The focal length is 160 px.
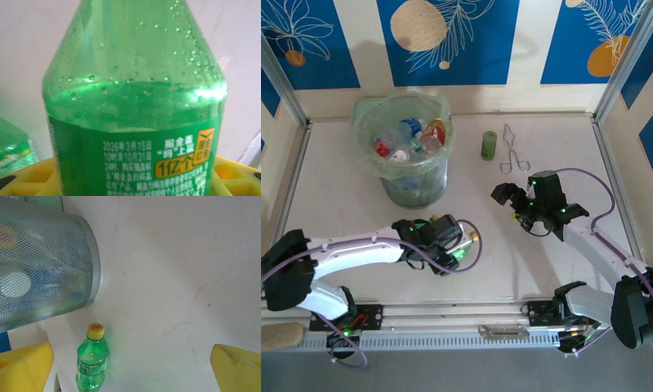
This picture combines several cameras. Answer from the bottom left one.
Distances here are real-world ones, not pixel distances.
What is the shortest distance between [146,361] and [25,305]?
0.676 ft

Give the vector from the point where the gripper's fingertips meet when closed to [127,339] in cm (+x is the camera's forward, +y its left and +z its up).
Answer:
(18.8, 0.5, -4.7)

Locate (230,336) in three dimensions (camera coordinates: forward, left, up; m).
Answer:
(0.160, -0.101, -0.042)

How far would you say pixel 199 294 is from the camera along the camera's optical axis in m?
0.176

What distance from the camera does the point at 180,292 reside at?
0.634 ft

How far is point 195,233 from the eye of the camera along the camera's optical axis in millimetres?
168

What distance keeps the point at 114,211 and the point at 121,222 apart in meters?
0.026

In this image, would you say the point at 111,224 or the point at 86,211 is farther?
the point at 86,211

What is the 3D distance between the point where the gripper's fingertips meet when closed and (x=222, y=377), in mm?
50

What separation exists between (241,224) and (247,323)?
9.0cm

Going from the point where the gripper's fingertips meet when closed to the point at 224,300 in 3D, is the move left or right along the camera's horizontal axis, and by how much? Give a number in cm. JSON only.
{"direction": "right", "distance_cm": 9.3}

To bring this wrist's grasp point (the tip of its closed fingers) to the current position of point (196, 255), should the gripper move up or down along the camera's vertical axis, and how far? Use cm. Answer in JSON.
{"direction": "up", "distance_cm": 7.5}

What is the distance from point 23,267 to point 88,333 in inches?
5.81

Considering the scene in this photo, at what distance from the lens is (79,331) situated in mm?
428

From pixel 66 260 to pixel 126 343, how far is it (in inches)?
6.91

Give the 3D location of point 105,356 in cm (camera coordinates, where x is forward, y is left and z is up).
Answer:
(30.0, 4.5, -11.7)

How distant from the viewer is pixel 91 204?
296 millimetres

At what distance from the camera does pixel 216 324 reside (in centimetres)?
16.7

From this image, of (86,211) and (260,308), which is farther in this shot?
(86,211)

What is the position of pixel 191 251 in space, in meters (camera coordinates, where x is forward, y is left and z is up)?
(0.175, -0.068, 0.046)

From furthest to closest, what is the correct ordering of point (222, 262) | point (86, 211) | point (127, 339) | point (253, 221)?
point (86, 211)
point (127, 339)
point (222, 262)
point (253, 221)

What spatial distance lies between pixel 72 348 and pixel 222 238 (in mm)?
476

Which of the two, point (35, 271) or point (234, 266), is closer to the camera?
point (234, 266)

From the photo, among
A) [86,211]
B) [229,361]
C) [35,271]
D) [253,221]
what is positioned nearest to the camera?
[229,361]

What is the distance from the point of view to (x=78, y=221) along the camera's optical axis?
0.986 feet

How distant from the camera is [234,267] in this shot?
0.148m

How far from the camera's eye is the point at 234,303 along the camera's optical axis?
0.153 metres
